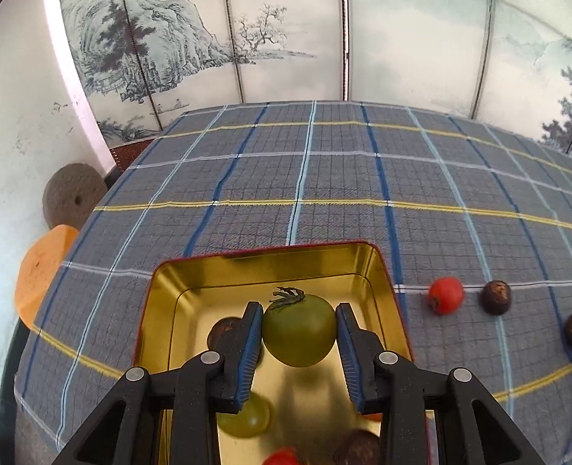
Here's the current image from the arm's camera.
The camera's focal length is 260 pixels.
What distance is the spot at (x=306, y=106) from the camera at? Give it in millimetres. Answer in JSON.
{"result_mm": 493}
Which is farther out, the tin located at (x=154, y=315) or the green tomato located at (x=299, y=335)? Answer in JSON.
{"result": "tin"}
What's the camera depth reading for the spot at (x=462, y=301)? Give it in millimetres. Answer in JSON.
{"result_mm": 186}
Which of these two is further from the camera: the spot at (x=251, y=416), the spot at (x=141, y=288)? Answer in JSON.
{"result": "spot at (x=141, y=288)"}
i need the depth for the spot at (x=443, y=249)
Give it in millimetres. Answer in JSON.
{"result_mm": 225}
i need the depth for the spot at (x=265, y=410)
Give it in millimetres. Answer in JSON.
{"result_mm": 135}
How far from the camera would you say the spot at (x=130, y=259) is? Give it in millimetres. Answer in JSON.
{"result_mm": 258}
